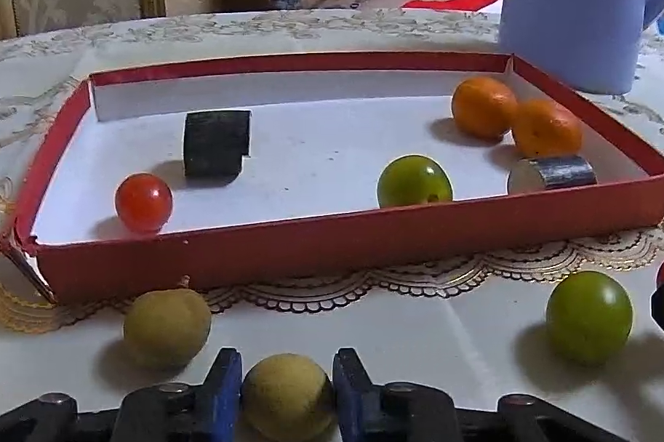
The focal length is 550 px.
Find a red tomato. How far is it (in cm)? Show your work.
Position in the image: (144, 202)
Opposite edges: (115, 203), (172, 203)
Size in the image = 172 − 115 = 57 px
Actual size ≈ 2.6 cm
Distance from the camera = focal length × actual size ÷ size in the image = 550 × 2.6 ÷ 57 = 25.1 cm
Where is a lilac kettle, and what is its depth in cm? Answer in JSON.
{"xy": [580, 5], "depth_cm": 40.5}
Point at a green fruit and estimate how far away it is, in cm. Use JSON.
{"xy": [588, 310], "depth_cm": 16.7}
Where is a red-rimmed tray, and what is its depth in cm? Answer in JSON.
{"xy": [329, 116], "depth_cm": 35.0}
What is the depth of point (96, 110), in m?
0.34
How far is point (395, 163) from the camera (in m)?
0.23
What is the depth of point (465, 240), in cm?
22.2
